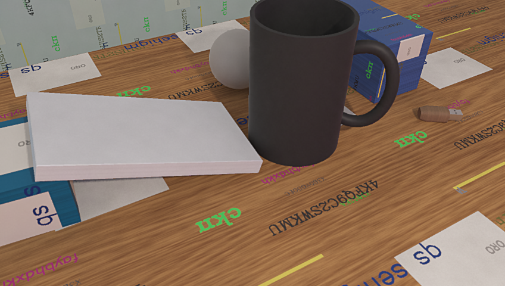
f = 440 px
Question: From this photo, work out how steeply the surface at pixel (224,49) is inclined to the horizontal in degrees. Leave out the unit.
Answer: 48

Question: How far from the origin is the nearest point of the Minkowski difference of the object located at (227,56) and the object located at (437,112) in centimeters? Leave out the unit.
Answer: 14.4

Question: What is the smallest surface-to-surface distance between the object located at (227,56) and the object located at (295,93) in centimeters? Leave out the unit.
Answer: 2.9

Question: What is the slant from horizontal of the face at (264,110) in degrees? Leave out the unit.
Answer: 90

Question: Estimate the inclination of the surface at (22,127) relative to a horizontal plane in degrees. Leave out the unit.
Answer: 0

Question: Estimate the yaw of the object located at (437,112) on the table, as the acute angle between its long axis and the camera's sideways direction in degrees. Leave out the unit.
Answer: 5

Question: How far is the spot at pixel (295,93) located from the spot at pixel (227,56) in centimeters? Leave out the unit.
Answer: 11.3

